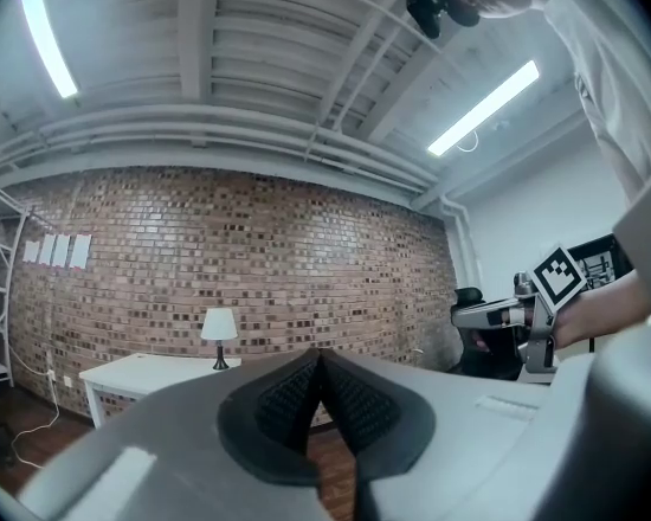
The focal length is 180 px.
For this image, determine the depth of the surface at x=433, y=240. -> 2.53 m
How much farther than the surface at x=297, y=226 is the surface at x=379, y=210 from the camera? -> 0.53 m
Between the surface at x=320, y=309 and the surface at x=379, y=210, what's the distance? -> 1.44 m
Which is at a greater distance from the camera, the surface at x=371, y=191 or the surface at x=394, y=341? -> The surface at x=371, y=191
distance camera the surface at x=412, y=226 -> 2.37 m
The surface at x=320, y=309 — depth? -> 1.51 m
